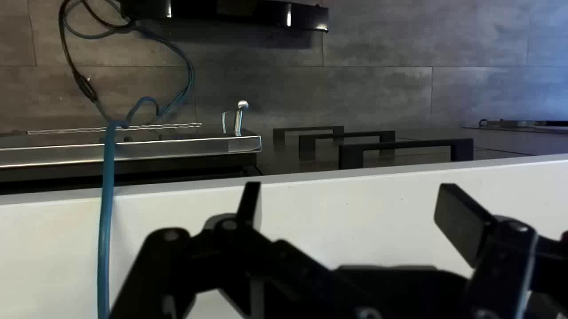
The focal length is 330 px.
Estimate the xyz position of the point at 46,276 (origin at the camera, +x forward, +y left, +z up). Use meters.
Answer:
(0.292, 0.215, -0.104)

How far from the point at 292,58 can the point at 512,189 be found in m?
0.991

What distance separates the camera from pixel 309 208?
0.339 m

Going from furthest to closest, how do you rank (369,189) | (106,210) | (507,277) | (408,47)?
(408,47) → (369,189) → (106,210) → (507,277)

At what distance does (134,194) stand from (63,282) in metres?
0.101

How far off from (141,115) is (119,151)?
2.966 feet

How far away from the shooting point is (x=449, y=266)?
0.382 metres

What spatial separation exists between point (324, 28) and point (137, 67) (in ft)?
2.290

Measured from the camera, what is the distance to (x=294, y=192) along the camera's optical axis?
0.334m

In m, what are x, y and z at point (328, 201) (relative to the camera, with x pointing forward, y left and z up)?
(0.342, -0.045, -0.043)

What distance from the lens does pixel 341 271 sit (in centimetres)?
9.9

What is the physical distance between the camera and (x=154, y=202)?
0.304 metres

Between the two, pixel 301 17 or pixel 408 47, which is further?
pixel 408 47

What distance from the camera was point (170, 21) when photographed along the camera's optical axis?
1.168 m

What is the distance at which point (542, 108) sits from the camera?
4.839 feet

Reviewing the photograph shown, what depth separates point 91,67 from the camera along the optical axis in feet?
3.767

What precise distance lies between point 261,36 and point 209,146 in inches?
37.00

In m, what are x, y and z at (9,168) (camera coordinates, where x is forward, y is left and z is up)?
(0.376, 0.318, -0.009)

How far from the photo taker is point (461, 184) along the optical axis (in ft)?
1.237

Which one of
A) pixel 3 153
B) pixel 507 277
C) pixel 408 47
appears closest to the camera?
pixel 507 277

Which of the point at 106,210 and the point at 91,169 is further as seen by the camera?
the point at 91,169

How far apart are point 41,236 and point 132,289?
0.268 m

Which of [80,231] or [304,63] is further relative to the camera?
[304,63]
